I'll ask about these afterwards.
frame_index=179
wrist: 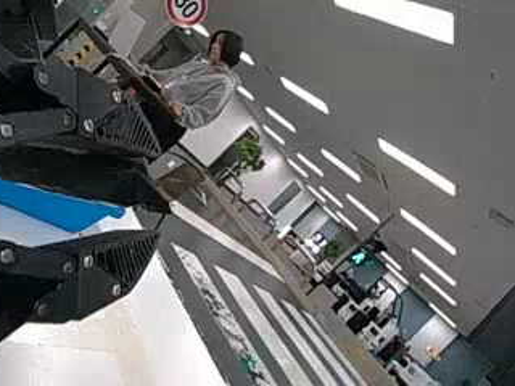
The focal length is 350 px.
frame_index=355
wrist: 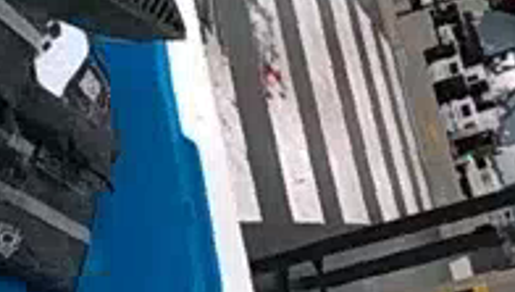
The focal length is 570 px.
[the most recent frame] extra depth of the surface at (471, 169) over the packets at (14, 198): 7.45 meters
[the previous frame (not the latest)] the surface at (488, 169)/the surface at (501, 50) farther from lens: The surface at (488, 169)
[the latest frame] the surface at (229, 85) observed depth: 2.46 meters
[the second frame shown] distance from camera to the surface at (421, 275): 4.74 meters
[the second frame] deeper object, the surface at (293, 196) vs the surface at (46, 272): The surface at (293, 196)
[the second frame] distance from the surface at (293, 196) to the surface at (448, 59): 5.36 meters
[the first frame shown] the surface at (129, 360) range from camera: 0.42 meters
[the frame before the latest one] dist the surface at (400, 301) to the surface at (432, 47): 6.29 meters
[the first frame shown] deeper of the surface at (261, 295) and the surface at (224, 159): The surface at (224, 159)
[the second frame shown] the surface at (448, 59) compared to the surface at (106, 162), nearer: The surface at (106, 162)
